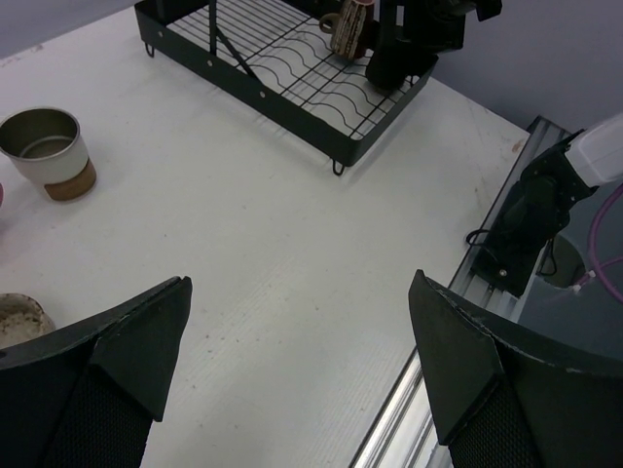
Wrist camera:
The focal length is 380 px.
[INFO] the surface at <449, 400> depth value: 10.7 cm
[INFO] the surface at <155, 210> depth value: 46.0 cm
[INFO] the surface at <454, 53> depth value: 70.9 cm
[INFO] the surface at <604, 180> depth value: 39.3 cm
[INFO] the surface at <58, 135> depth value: 43.6 cm
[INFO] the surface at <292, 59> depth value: 65.4 cm
